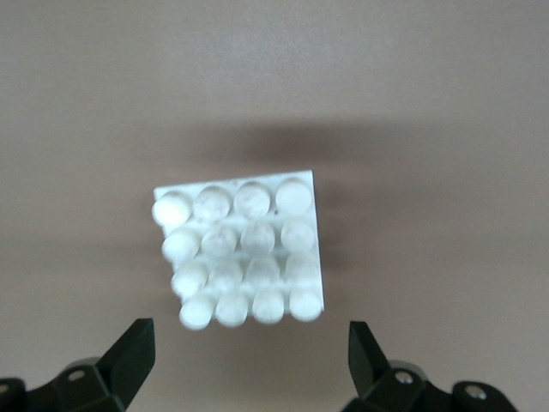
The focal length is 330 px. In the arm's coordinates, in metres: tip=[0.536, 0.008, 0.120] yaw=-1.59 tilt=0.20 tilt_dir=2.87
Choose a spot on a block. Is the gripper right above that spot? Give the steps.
Block: pixel (241, 249)
Going straight down, the gripper lands at: (268, 241)
Gap right in the picture ≈ -0.024 m
Gap up in the picture ≈ -0.010 m
Picture right, in the arm's axes = (cos(yaw), sin(yaw)) = (cos(-1.59), sin(-1.59)) = (-0.019, -1.000)
Picture up, in the arm's axes = (-sin(yaw), cos(yaw)) = (1.000, -0.019)
Move = gap right × picture right + gap up × picture up = -0.024 × (-0.019, -1.000) + (-0.010) × (1.000, -0.019) = (-0.010, 0.024) m
New position = tip + move = (0.536, 0.008) + (-0.010, 0.024) = (0.526, 0.032) m
Distance to move = √((-0.010)² + 0.024²) = 0.026 m
Lined up (within 0.02 m)? 0.026 ≥ 0.02, so no
